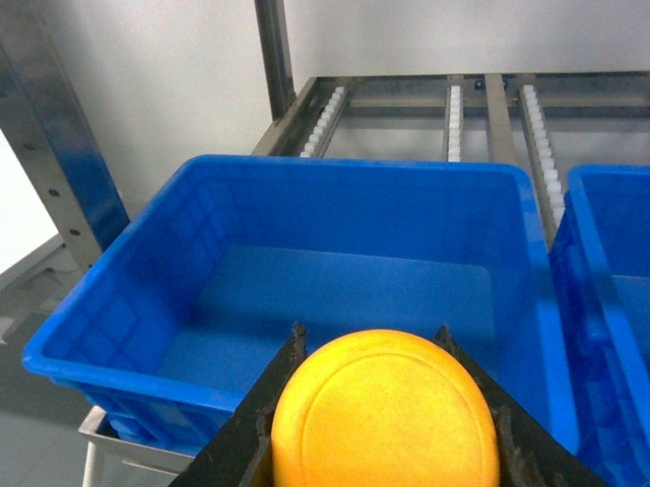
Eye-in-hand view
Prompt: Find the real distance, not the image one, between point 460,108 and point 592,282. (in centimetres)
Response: Point 592,282 lies at a distance from point 460,108 of about 67.9 centimetres.

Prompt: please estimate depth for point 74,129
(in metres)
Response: Point 74,129 lies at roughly 0.409 metres from the camera.

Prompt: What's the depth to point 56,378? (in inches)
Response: The depth of point 56,378 is 13.0 inches.

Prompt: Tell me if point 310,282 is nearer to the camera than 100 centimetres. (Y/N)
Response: Y

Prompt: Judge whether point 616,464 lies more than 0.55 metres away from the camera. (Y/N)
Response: N

